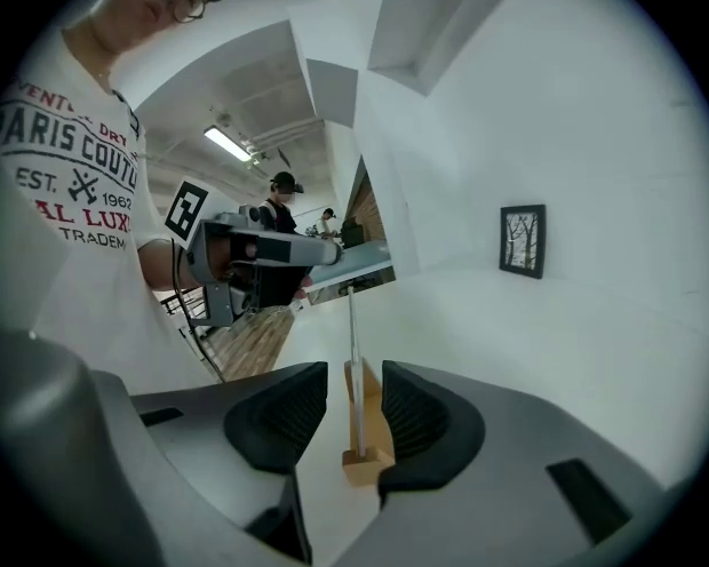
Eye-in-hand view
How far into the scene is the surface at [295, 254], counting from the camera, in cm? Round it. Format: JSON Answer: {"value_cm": 16}
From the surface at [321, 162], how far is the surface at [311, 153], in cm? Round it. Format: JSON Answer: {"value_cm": 52}
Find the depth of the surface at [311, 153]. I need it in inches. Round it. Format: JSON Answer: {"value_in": 122}
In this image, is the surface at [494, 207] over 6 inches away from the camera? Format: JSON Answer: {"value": true}
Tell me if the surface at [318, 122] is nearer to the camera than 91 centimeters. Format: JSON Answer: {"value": false}
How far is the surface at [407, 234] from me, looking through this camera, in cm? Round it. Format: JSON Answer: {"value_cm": 55}
